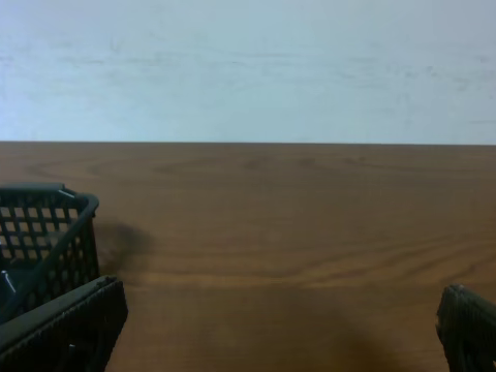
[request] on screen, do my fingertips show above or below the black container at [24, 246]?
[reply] Below
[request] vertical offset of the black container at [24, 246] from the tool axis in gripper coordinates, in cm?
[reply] 11.3 cm down
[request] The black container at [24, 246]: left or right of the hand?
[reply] Left
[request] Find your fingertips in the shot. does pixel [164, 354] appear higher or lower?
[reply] Lower
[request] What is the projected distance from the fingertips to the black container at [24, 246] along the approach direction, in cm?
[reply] 18.8 cm
